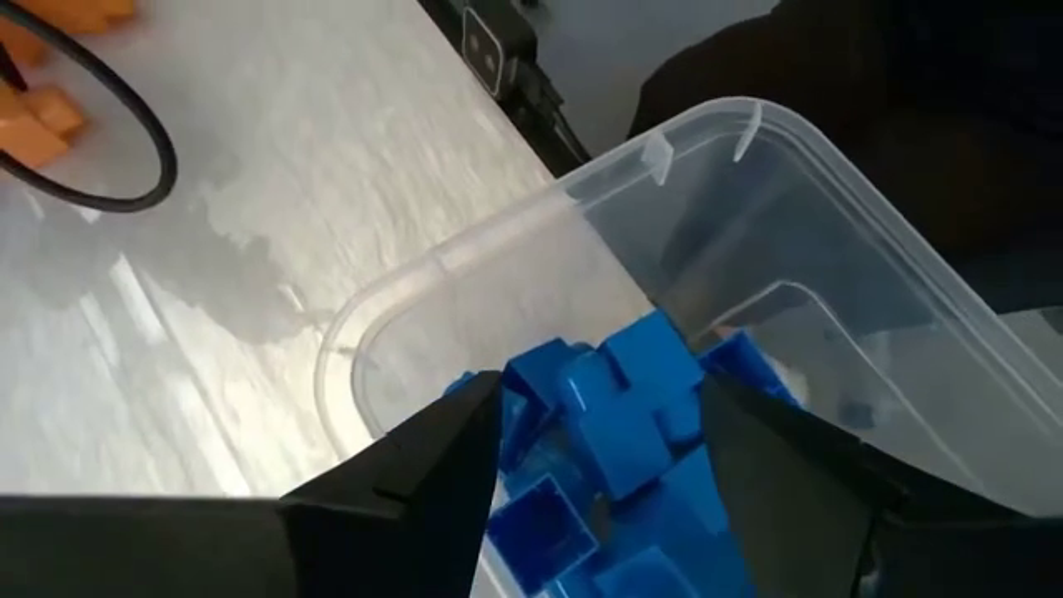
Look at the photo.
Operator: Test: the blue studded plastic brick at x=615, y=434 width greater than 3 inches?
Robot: nope
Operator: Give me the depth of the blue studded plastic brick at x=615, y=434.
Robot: 9 inches
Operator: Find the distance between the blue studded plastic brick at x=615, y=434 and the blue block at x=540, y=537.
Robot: 2 inches
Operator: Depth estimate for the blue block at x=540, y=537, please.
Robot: 8 inches
